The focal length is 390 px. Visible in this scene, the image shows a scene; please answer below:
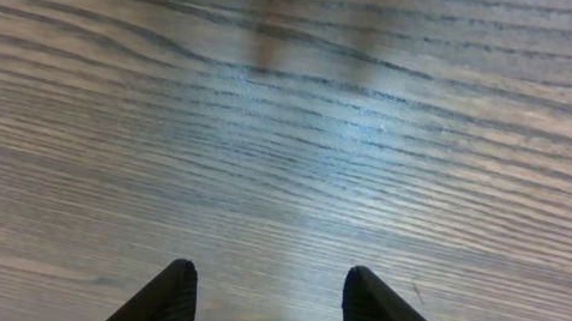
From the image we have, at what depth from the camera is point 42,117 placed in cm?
12.9

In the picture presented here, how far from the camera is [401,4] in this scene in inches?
3.49

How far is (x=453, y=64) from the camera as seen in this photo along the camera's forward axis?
0.319ft

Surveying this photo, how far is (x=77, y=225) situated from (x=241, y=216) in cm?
8.1

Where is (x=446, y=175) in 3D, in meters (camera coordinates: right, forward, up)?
(0.050, 0.124, -0.005)

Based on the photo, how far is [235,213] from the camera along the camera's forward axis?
0.501 ft

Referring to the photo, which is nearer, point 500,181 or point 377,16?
point 377,16

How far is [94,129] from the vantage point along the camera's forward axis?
0.428ft

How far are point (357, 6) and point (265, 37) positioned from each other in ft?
0.079

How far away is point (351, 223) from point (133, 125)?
8.5cm

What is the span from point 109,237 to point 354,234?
11.1cm

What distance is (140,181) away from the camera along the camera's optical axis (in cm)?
14.7

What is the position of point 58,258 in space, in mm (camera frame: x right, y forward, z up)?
(-119, 199, -51)

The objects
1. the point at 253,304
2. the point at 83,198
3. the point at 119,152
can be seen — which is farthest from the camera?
the point at 253,304

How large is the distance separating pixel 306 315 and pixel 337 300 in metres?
0.026

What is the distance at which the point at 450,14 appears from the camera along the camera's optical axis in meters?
0.089

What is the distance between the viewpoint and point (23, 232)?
0.186 meters

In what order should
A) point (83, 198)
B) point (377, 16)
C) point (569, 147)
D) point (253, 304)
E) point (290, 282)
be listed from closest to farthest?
point (377, 16)
point (569, 147)
point (83, 198)
point (290, 282)
point (253, 304)

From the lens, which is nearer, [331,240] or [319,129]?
[319,129]

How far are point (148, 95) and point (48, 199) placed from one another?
0.084 metres

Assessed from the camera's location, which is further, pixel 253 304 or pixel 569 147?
pixel 253 304

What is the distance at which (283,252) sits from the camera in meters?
0.167

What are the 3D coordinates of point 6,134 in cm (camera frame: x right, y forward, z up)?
(-10.3, 13.8, 0.9)
